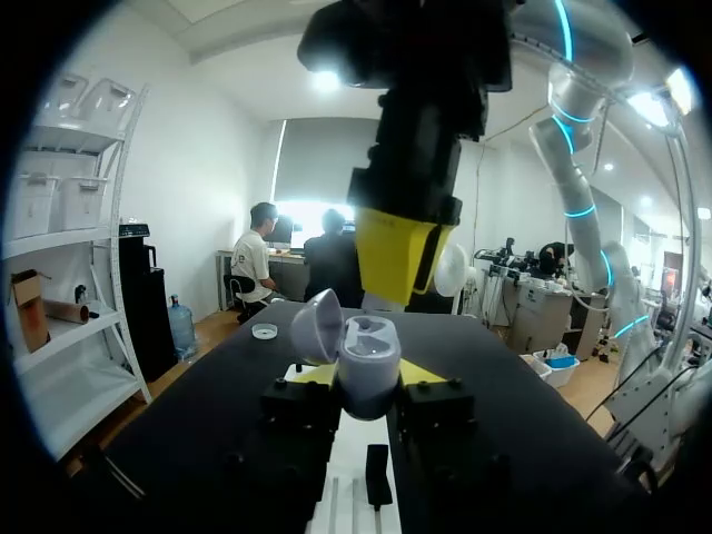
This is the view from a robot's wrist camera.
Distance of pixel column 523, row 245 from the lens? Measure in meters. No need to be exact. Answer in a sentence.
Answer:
In this image, the depth of pixel column 523, row 245 is roughly 2.67 meters.
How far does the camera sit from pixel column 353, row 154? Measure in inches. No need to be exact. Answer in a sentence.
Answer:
The depth of pixel column 353, row 154 is 104 inches.
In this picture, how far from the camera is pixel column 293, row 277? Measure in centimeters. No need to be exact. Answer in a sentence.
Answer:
Measured from the camera, pixel column 293, row 277 is 266 centimeters away.
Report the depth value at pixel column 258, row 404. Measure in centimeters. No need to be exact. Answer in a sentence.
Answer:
From the viewpoint of this photo, pixel column 258, row 404 is 27 centimeters away.
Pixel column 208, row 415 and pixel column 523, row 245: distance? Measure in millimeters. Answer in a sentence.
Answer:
Between pixel column 208, row 415 and pixel column 523, row 245, the distance is 3447 millimeters.
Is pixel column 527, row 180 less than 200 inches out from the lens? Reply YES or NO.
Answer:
YES
